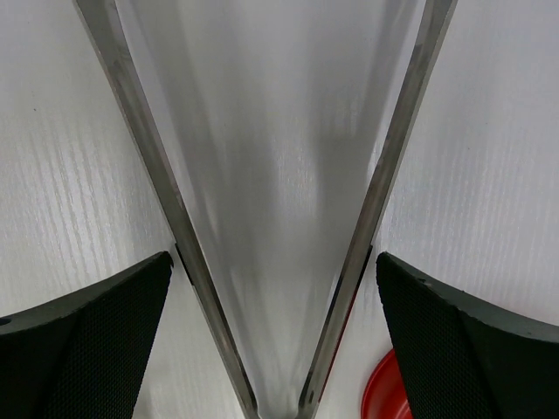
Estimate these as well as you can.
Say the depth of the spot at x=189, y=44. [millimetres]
Depth: 126 millimetres.
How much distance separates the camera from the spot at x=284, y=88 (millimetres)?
Close to 131 millimetres.
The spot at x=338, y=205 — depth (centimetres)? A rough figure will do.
It's roughly 15 centimetres from the lens.
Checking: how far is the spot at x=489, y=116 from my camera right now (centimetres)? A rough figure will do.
Approximately 14 centimetres.
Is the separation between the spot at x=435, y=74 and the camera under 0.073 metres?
nope
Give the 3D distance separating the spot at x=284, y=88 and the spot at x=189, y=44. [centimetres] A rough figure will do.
I get 4 centimetres.
